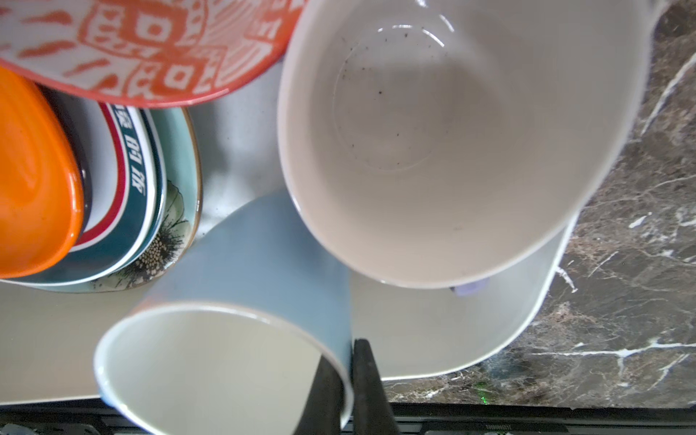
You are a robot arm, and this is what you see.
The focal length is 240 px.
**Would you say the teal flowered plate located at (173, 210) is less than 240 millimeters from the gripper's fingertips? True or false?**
True

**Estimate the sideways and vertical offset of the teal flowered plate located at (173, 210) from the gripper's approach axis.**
Left 102 millimeters, up 25 millimeters

